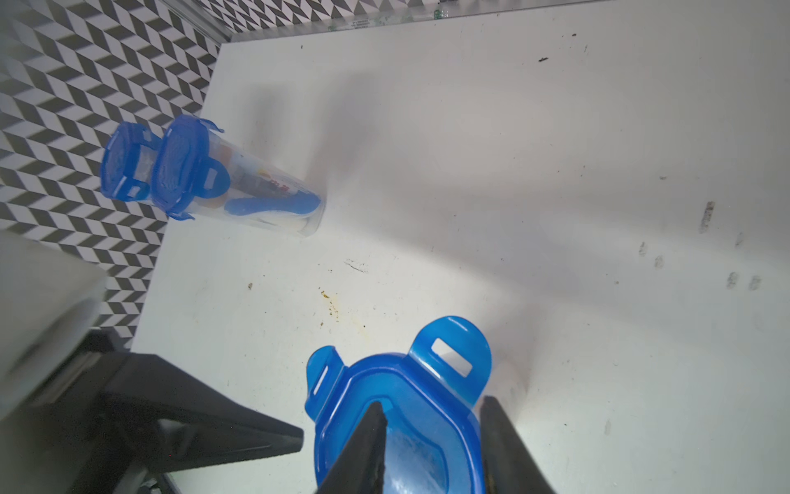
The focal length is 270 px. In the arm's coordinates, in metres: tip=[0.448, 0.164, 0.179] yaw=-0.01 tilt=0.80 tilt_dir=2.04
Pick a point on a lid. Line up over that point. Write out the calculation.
Lid: pixel (410, 406)
Spot straight below the gripper: (435, 406)
Error right in the picture ≈ -0.011 m
Error up in the picture ≈ -0.002 m
Picture right, in the arm's axes = (cos(yaw), sin(yaw)) = (cos(-0.01), sin(-0.01)) = (1.000, -0.010)
Picture up, in the arm's axes = (-sin(yaw), cos(yaw)) = (0.010, 1.000)
Move = error right × picture right + error up × picture up = -0.011 × (1.000, -0.010) + (-0.002) × (0.010, 1.000) = (-0.011, -0.002) m
Target = tip + move = (0.448, 0.164) + (-0.011, -0.002) = (0.437, 0.162) m
Distance to move = √((-0.011)² + (-0.002)²) = 0.011 m
Lined up before moving (within 0.02 m)? 0.011 < 0.02, so yes
